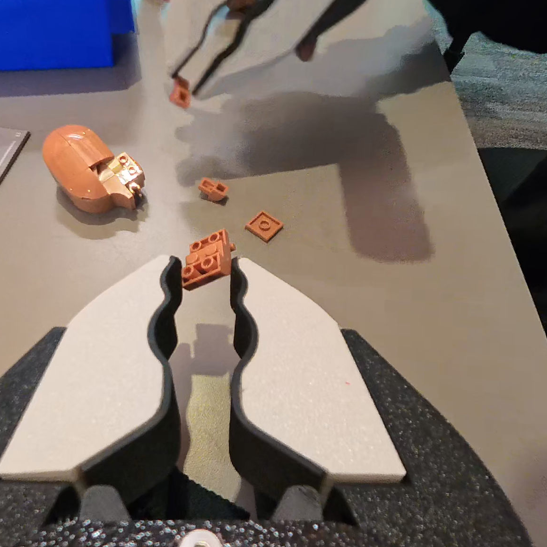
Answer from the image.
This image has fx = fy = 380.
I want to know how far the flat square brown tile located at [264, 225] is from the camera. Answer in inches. About 8.7 in
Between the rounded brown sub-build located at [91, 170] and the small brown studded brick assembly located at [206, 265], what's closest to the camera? The small brown studded brick assembly
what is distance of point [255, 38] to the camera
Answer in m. About 0.193 m
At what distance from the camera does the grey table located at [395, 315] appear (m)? About 0.207 m
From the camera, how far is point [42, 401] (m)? About 0.065 m
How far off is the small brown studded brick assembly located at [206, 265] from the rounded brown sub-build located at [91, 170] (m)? About 0.108 m
